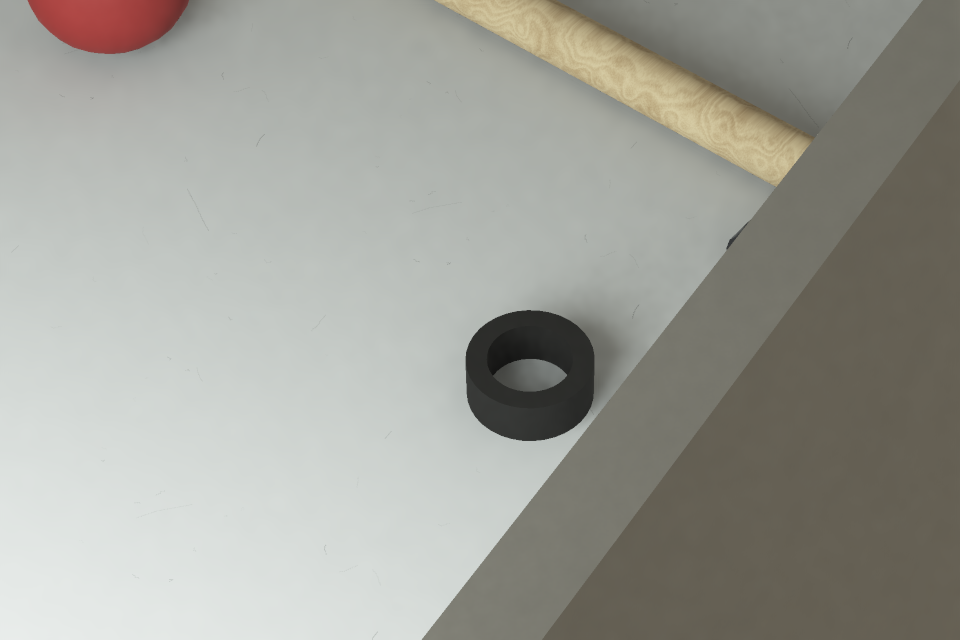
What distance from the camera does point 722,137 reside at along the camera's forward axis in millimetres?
1003

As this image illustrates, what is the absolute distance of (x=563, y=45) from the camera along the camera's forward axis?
3.406 feet

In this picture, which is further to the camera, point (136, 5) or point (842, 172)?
point (136, 5)

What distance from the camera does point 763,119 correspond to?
3.279 ft

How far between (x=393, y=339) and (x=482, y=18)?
6.73 inches

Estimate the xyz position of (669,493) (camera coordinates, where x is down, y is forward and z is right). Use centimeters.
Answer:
(3.6, 52.6, 4.0)

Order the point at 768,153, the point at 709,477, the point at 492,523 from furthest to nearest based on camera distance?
the point at 768,153
the point at 492,523
the point at 709,477

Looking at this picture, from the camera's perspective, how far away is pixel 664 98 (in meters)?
1.015

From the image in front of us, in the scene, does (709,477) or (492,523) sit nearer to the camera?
(709,477)

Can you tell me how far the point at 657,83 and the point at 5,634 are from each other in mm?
345

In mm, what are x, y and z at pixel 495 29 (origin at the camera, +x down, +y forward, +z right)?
(-123, 1059, 7)

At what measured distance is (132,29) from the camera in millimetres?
1037

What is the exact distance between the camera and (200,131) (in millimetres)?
1038

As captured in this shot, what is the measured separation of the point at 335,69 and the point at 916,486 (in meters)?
0.403

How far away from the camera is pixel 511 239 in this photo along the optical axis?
39.13 inches

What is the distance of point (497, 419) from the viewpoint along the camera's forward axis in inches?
36.31

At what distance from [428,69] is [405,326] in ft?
0.474

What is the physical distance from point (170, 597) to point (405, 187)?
215 millimetres

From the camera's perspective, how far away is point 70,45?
1053 mm

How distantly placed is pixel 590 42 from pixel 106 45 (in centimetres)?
20.1

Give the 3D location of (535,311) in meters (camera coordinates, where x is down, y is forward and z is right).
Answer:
(-0.003, 0.943, 0.021)

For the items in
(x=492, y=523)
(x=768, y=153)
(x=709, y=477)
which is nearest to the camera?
(x=709, y=477)
